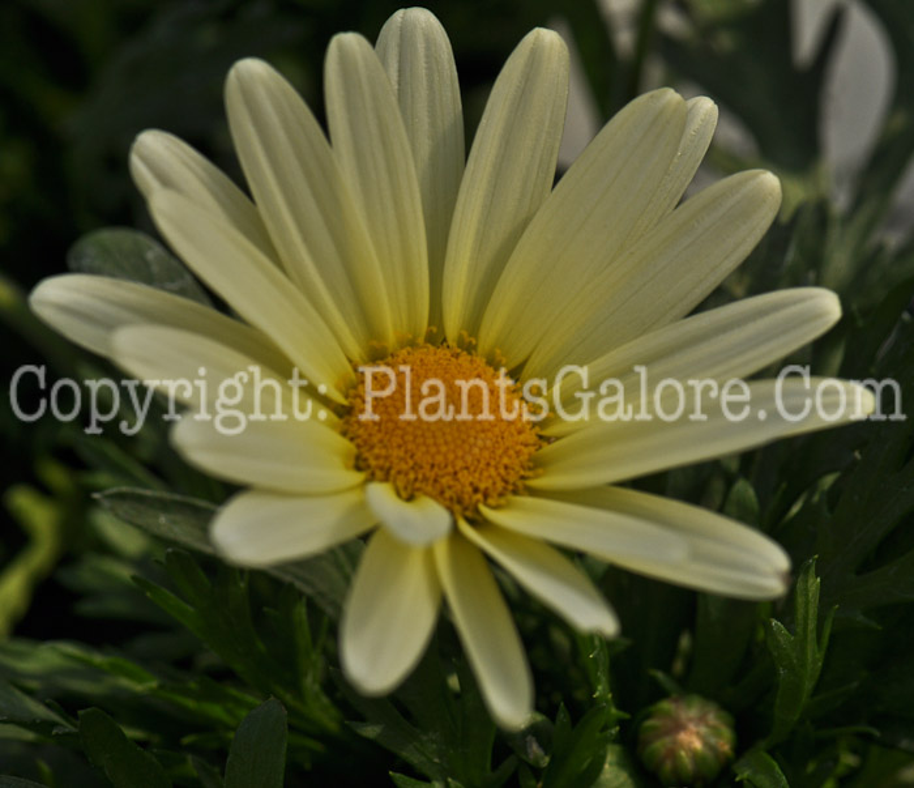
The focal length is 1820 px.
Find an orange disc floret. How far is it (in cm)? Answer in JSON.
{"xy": [440, 427], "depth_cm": 13.6}
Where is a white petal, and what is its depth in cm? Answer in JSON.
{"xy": [697, 435], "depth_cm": 12.3}
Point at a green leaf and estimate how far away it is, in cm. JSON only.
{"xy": [195, 537], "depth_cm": 14.0}
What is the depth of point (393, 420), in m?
0.136
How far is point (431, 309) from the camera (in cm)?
14.8
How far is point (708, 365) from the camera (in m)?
0.130
